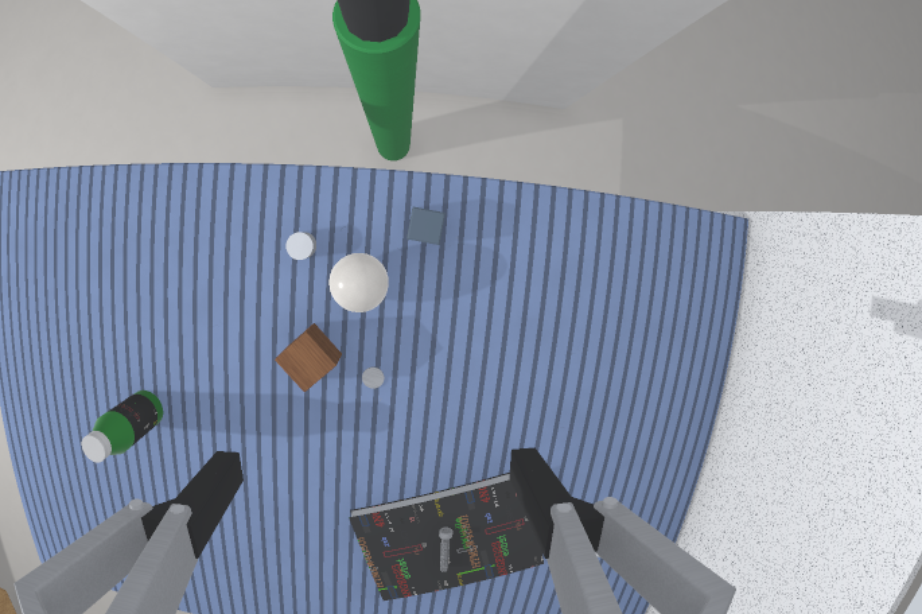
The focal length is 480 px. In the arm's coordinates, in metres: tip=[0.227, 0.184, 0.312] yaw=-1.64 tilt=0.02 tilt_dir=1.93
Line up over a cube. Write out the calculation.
Cube: at (308, 357)
Spot straight below the gripper: (392, 313)
Offset right in the picture ~ -0.081 m
Offset up in the picture ~ -0.033 m
Picture right, in the arm's axes = (cos(yaw), sin(yaw)) = (cos(-1.64), sin(-1.64)) = (-0.069, -0.998)
Picture up, in the arm's axes = (-sin(yaw), cos(yaw)) = (0.998, -0.069)
Move = offset right * picture right + offset up * picture up = -0.081 * (-0.069, -0.998) + (-0.033) * (0.998, -0.069) = (-0.027, 0.083) m
New position = tip + move = (0.227, 0.184) + (-0.027, 0.083) = (0.200, 0.267) m
Distance to move = sqrt((-0.027)**2 + 0.083**2) = 0.087 m
Lined up already (within 0.02 m)? 0.087 >= 0.02, so no
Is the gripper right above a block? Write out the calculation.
Block: at (426, 225)
Spot straight below the gripper: (392, 313)
Offset right in the picture ~ 0.034 m
Offset up in the picture ~ 0.090 m
Picture right, in the arm's axes = (cos(yaw), sin(yaw)) = (cos(-1.64), sin(-1.64)) = (-0.069, -0.998)
Picture up, in the arm's axes = (-sin(yaw), cos(yaw)) = (0.998, -0.069)
Move = offset right * picture right + offset up * picture up = 0.034 * (-0.069, -0.998) + 0.090 * (0.998, -0.069) = (0.087, -0.040) m
New position = tip + move = (0.227, 0.184) + (0.087, -0.040) = (0.314, 0.144) m
Distance to move = sqrt(0.087**2 + (-0.040)**2) = 0.096 m
Lined up (within 0.02 m)? 0.096 >= 0.02, so no
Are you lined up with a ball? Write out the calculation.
Ball: at (358, 283)
Spot straight below the gripper: (392, 313)
Offset right in the picture ~ -0.029 m
Offset up in the picture ~ 0.039 m
Picture right, in the arm's axes = (cos(yaw), sin(yaw)) = (cos(-1.64), sin(-1.64)) = (-0.069, -0.998)
Picture up, in the arm's axes = (-sin(yaw), cos(yaw)) = (0.998, -0.069)
Move = offset right * picture right + offset up * picture up = -0.029 * (-0.069, -0.998) + 0.039 * (0.998, -0.069) = (0.041, 0.026) m
New position = tip + move = (0.227, 0.184) + (0.041, 0.026) = (0.268, 0.210) m
Distance to move = sqrt(0.041**2 + 0.026**2) = 0.049 m
Lined up (within 0.02 m)? 0.049 >= 0.02, so no
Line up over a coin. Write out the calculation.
Coin: at (373, 377)
Spot straight below the gripper: (392, 313)
Offset right in the picture ~ -0.022 m
Offset up in the picture ~ -0.068 m
Picture right, in the arm's axes = (cos(yaw), sin(yaw)) = (cos(-1.64), sin(-1.64)) = (-0.069, -0.998)
Picture up, in the arm's axes = (-sin(yaw), cos(yaw)) = (0.998, -0.069)
Move = offset right * picture right + offset up * picture up = -0.022 * (-0.069, -0.998) + (-0.068) * (0.998, -0.069) = (-0.066, 0.027) m
New position = tip + move = (0.227, 0.184) + (-0.066, 0.027) = (0.161, 0.211) m
Distance to move = sqrt((-0.066)**2 + 0.027**2) = 0.071 m
Lined up already (within 0.02 m)? 0.071 >= 0.02, so no
